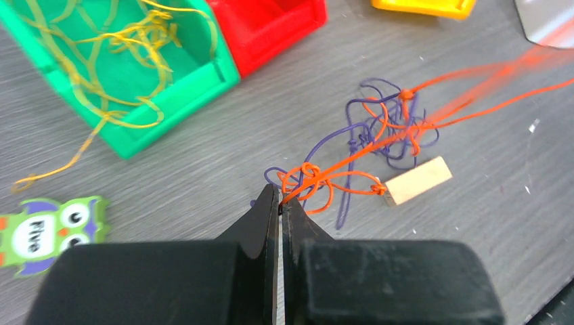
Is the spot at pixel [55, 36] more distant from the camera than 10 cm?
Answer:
yes
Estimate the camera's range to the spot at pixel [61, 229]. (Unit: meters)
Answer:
Around 0.213 m.
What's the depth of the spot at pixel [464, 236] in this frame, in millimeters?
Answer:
The spot at pixel [464, 236] sits about 298 mm away.
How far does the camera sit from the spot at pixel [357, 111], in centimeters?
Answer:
It's about 31.7 cm away.
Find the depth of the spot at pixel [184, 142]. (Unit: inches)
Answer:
The camera is 10.6 in from the spot at pixel [184, 142].
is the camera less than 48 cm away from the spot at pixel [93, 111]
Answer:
yes
